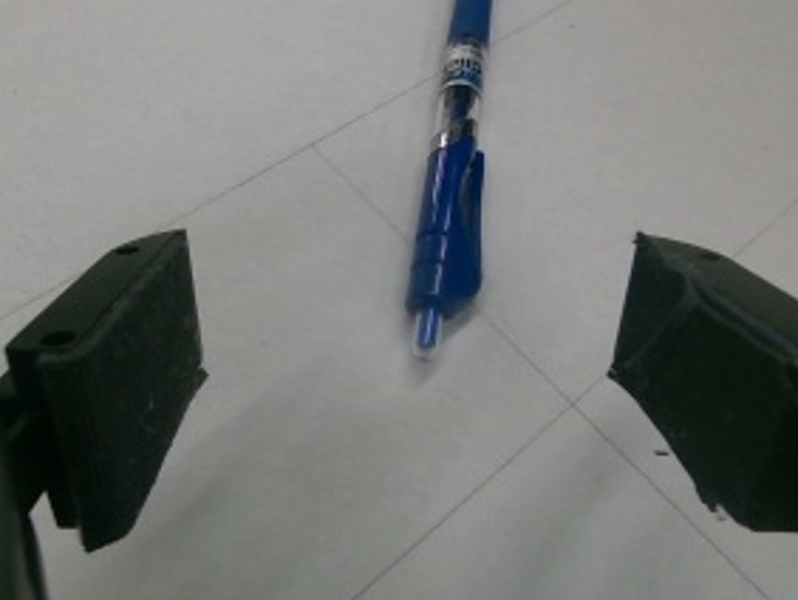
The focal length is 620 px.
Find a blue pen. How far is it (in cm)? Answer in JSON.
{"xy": [445, 270], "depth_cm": 13.5}
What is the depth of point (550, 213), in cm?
15.5
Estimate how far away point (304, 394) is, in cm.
13.0
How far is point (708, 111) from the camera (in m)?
0.17
